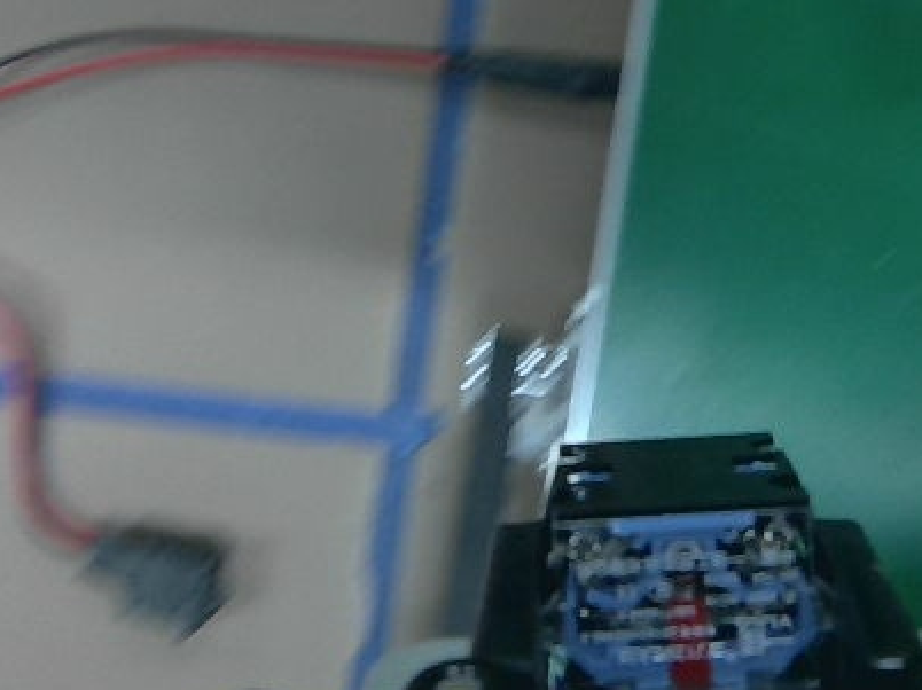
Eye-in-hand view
Query: Are my finger tips less than 4 cm off from the held button located at column 677, row 626? Return a boolean.
Result: True
